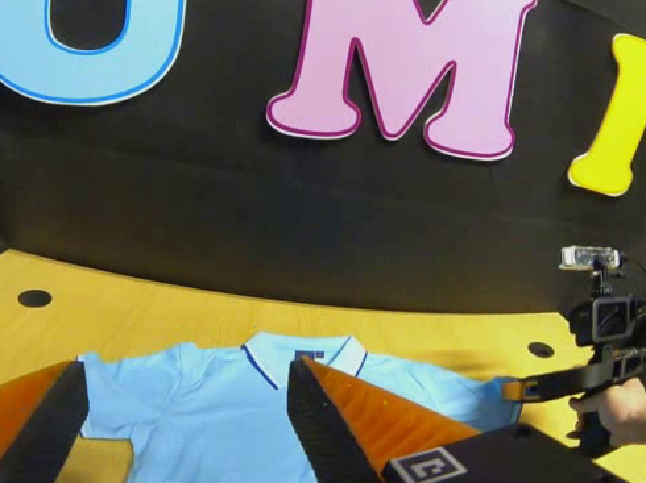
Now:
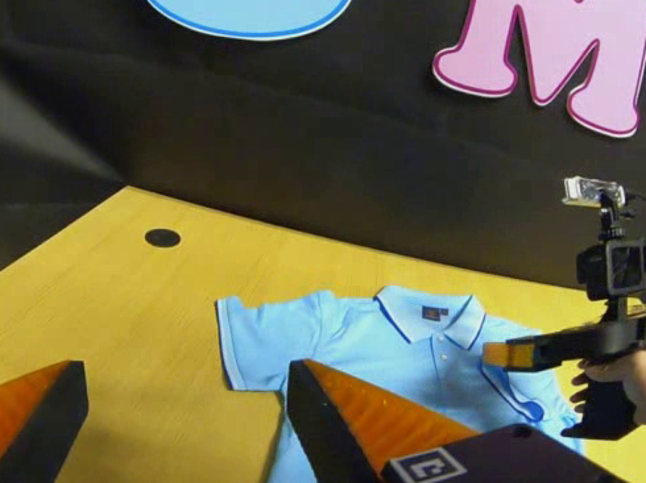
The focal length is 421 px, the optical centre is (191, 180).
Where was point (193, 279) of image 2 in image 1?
[59, 336]
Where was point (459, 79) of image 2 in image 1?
[295, 124]
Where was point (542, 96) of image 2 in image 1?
[392, 130]
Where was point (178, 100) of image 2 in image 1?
[32, 165]
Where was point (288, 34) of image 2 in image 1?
[118, 98]
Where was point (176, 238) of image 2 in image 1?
[47, 298]
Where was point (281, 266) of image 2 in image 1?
[145, 320]
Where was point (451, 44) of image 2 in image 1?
[284, 88]
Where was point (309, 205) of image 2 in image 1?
[171, 259]
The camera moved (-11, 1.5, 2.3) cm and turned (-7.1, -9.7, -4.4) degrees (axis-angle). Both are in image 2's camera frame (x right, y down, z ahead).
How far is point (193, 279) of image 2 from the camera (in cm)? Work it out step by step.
Match in image 1: (59, 336)
Lens distortion: too large to triangulate
Estimated depth ≈ 53.7 cm
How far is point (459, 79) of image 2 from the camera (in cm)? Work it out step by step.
Match in image 1: (295, 124)
Lens distortion: too large to triangulate
Estimated depth ≈ 43.2 cm
